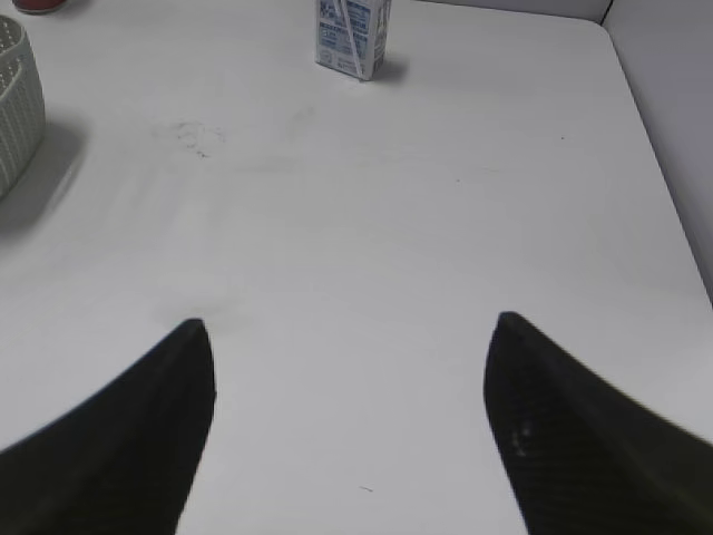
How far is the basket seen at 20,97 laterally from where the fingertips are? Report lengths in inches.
9 left
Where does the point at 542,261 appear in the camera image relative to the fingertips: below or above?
Above
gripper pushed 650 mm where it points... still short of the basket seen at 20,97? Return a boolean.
False
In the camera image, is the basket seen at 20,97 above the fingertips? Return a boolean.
True
